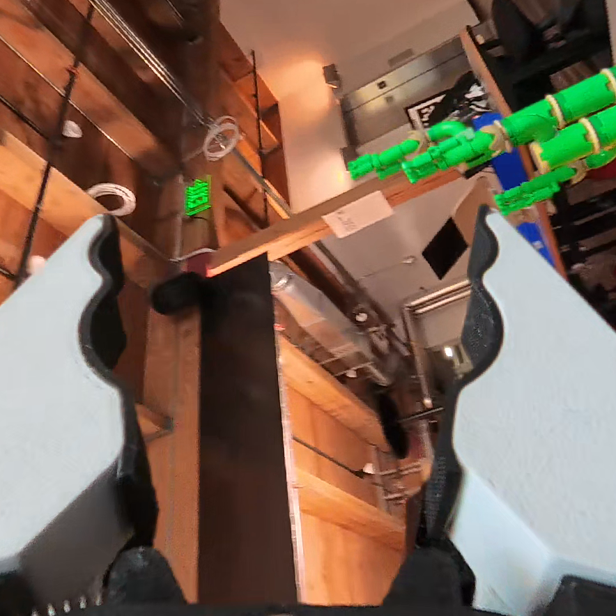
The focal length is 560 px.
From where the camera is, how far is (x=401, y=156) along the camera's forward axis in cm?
30.2

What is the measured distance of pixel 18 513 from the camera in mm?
67

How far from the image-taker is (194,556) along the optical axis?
318.8 centimetres

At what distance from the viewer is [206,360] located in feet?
12.439

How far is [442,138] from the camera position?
0.298m

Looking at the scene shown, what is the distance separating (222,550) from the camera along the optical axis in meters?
3.145

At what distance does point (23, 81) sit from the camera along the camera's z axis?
152.64 inches

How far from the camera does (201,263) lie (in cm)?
425.3
